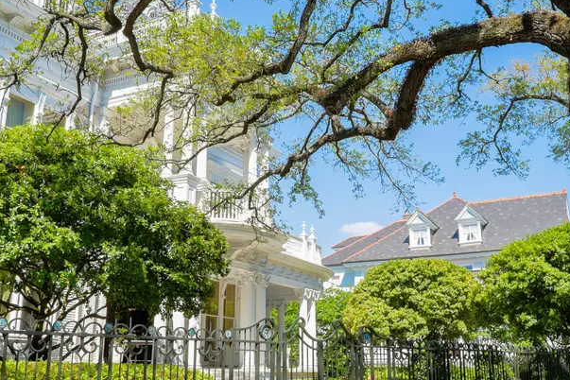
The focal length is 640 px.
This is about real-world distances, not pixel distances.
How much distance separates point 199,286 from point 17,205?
3.46 meters

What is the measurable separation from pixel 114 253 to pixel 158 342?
3958 millimetres

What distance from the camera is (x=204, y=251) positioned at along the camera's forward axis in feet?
39.5

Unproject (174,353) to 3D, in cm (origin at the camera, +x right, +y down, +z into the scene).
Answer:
(-120, 177, 689)

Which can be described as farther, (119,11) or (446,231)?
(446,231)

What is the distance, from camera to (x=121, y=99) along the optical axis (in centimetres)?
2007

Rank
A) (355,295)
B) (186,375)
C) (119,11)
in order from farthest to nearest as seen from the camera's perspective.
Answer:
(355,295) → (119,11) → (186,375)

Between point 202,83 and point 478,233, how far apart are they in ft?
121

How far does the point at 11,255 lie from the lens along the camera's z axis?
10241 mm

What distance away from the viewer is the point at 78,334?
6135 mm

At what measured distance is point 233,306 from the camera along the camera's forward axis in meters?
21.7

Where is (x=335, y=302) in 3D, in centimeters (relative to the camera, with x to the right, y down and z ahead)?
(334, 752, 4225)

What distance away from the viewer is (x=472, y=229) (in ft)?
147

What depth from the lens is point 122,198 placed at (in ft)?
36.6

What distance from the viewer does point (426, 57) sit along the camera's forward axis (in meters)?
9.03

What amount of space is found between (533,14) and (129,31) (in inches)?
219

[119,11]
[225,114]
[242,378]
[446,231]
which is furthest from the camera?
[446,231]

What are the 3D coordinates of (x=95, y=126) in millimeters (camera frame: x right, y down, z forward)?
(-5858, -1973, 19850)

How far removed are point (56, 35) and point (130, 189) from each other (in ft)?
9.35

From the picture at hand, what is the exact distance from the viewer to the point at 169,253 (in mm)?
11609

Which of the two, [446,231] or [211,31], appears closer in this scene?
[211,31]

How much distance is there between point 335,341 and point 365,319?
1875 centimetres

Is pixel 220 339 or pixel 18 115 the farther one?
pixel 18 115
